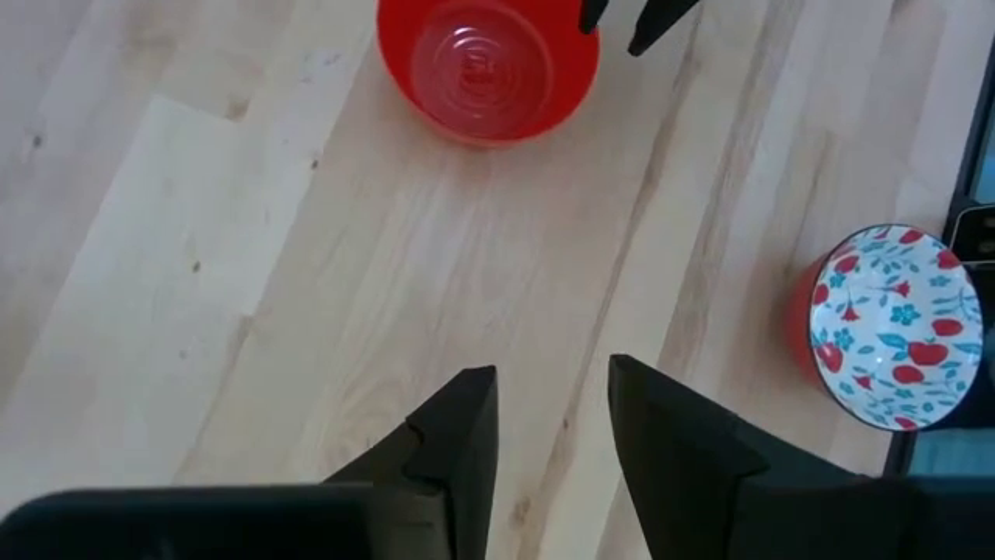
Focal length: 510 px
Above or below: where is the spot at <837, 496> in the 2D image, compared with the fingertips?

The spot at <837, 496> appears below the fingertips in the 2D image.

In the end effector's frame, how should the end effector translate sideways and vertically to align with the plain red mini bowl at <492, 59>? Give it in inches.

You'd move 0.7 inches to the left and 3.1 inches up.

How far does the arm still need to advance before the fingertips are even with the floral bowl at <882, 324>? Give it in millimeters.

It's 207 millimeters.

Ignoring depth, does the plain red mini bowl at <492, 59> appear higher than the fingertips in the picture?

Yes.

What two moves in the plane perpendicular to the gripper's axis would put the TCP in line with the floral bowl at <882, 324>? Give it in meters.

The alignment correction needed for the floral bowl at <882, 324> in the gripper frame is 0.242 meters to the right and 0.082 meters down.

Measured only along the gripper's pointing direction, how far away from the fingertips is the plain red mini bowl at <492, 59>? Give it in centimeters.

Around 23.6 centimeters to go.

